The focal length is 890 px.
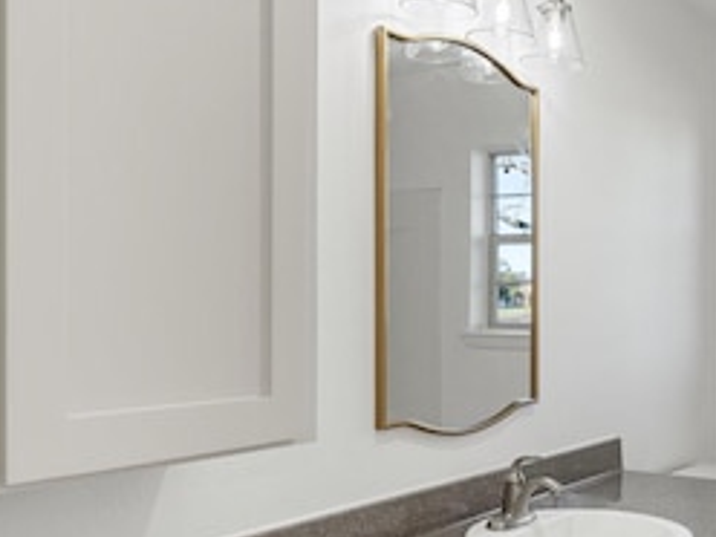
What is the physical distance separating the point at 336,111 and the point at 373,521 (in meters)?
0.82

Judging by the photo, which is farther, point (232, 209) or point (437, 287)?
point (437, 287)

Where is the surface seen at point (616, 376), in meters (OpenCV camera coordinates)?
(0.82, 0.34, 2.70)

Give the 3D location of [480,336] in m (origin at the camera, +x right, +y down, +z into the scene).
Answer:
(0.31, 0.17, 2.16)

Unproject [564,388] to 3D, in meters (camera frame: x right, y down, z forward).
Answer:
(0.59, 0.34, 2.45)

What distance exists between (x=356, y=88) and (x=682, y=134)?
1.75 meters

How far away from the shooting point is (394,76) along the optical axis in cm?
194

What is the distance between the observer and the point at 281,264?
1.28 meters

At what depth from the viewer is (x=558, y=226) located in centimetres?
246

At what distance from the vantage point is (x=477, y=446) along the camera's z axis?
2132mm

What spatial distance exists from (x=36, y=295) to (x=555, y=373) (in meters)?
1.67

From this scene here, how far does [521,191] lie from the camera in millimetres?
2297

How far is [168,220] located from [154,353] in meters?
0.16

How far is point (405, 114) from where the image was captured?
1.97m

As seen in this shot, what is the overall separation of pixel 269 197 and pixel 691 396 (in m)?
2.40

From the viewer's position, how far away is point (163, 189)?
115 centimetres

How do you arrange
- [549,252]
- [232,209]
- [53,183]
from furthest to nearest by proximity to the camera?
1. [549,252]
2. [232,209]
3. [53,183]

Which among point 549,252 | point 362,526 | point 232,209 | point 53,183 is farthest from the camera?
point 549,252

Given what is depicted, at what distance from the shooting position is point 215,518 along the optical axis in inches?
62.4

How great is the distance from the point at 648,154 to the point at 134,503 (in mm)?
2096

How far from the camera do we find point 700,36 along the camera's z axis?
3.30 metres

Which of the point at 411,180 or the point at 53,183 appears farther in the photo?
the point at 411,180
